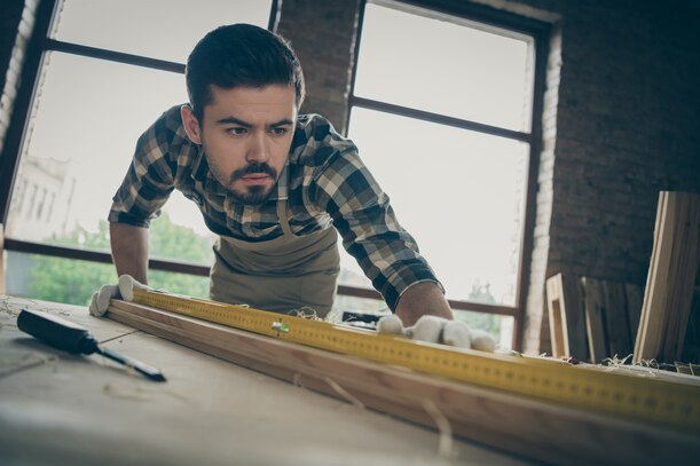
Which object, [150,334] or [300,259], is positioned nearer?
[150,334]

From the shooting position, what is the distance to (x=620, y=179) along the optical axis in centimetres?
379

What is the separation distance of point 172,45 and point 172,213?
138 cm

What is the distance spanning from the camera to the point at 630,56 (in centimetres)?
397

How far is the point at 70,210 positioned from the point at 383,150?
254 cm

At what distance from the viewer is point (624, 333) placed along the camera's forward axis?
330 centimetres

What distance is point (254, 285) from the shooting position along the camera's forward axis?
201 cm

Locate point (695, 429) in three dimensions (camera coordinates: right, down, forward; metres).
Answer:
(0.39, 0.22, 0.48)

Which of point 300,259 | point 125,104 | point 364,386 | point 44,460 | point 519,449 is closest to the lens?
point 44,460

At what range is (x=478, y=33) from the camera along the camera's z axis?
4.08m

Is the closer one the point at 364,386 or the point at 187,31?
the point at 364,386

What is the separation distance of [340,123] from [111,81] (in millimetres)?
1874

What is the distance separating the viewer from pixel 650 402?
0.52m

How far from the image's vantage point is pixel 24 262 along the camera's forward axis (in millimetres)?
3187

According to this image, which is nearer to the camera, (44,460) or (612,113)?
(44,460)

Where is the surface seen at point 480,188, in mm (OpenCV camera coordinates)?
(1202, -412, 3896)

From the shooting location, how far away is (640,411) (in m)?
0.51

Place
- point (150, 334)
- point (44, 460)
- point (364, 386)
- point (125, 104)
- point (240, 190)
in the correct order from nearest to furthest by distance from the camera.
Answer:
point (44, 460) → point (364, 386) → point (150, 334) → point (240, 190) → point (125, 104)

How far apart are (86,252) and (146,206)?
67.0 inches

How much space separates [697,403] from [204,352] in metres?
0.86

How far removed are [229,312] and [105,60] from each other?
323 cm

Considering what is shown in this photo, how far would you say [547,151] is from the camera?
382 centimetres

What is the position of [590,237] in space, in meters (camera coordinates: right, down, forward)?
(2.08, 0.04, 3.66)
